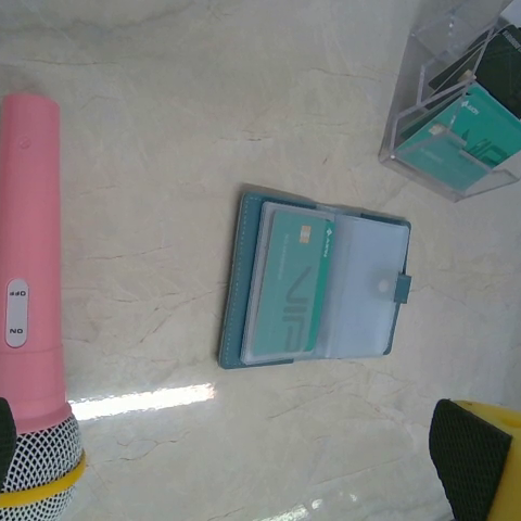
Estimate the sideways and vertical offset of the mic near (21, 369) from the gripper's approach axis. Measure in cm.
Left 7.7 cm, down 3.7 cm

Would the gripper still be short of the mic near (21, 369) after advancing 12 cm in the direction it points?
No

